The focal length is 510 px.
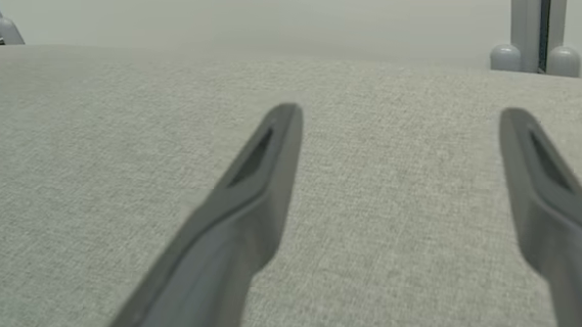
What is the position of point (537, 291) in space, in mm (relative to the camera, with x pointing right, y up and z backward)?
(90, -48, -176)

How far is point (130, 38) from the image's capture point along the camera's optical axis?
2.964 feet

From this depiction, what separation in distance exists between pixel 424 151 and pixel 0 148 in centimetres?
26.9

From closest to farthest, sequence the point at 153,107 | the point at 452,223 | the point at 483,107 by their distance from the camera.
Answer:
1. the point at 452,223
2. the point at 483,107
3. the point at 153,107

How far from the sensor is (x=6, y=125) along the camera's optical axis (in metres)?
0.39

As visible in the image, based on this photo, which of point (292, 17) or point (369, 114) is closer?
point (369, 114)

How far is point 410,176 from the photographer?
24.3 cm

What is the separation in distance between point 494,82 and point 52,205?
26.5cm

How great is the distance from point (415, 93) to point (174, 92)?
175 millimetres

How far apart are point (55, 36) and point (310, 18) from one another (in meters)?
0.55

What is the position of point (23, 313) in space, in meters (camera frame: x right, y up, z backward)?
(-0.106, -0.059, -0.237)

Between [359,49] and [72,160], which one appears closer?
[72,160]

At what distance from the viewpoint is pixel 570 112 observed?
26.2 centimetres

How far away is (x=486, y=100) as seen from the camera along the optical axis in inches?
11.43

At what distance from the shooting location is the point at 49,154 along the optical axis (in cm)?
33.6

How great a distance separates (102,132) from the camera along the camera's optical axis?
0.35 meters

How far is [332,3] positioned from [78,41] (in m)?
0.54

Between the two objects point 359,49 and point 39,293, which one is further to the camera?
point 359,49

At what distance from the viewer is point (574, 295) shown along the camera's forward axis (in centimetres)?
6.7

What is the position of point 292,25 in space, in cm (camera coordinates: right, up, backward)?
(0.0, 19.9, -71.5)

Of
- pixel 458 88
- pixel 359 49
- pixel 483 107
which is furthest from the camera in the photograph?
pixel 359 49

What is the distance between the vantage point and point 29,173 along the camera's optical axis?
324 mm

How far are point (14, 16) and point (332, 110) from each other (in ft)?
3.08
